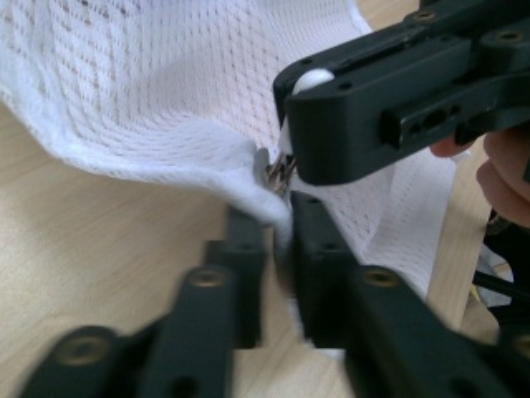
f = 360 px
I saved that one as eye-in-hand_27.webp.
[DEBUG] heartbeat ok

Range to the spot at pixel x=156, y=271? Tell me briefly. 12.6 cm.
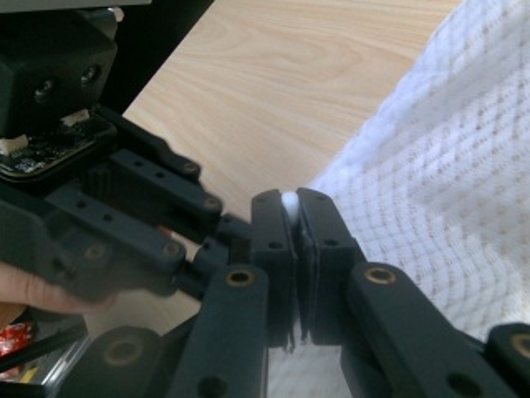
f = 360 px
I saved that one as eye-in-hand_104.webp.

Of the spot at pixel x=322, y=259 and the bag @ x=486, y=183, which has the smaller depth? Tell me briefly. It looks like the spot at pixel x=322, y=259 is nearer.
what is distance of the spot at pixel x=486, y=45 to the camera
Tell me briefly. 13.8 cm.
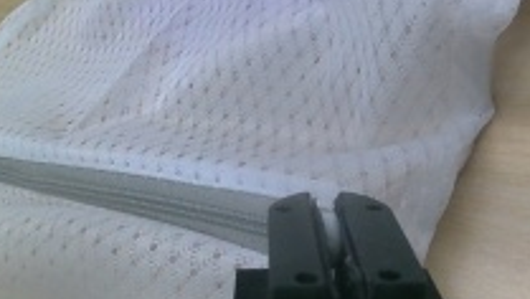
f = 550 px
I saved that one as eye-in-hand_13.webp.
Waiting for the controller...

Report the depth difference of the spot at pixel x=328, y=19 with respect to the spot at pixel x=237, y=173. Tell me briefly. Approximately 2.6 cm.
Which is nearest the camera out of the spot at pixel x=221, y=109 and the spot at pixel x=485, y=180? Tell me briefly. The spot at pixel x=485, y=180, it seems.
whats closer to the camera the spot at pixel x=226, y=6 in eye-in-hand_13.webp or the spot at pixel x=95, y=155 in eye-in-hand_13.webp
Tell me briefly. I'd say the spot at pixel x=95, y=155 in eye-in-hand_13.webp.
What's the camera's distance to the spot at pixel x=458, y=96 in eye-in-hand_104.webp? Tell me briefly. 14.5 cm.
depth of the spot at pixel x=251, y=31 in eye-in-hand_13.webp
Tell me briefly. About 21.2 cm.
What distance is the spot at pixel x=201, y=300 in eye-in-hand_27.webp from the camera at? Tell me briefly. That's 6.3 cm.
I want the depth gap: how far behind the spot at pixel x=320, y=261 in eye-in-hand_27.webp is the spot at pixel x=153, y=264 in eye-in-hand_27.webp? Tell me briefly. By about 5.4 cm.
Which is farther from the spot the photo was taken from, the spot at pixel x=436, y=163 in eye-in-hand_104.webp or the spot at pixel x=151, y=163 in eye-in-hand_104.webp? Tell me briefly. The spot at pixel x=436, y=163 in eye-in-hand_104.webp lies farther out.
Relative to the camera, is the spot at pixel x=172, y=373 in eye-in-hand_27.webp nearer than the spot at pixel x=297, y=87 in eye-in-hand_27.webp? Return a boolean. True
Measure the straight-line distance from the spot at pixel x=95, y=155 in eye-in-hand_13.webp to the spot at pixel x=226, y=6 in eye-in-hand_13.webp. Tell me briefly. It's about 8.3 cm.
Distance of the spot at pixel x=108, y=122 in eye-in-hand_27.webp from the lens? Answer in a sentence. The camera is 12.8 cm from the spot at pixel x=108, y=122 in eye-in-hand_27.webp.
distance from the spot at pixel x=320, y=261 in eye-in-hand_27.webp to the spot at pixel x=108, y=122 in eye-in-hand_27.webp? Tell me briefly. Straight line: 9.7 cm.
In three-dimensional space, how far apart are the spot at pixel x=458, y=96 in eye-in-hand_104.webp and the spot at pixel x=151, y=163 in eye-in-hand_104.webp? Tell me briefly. 12.2 cm or so.
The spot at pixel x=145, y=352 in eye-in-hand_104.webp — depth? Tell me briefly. 6.4 cm from the camera.
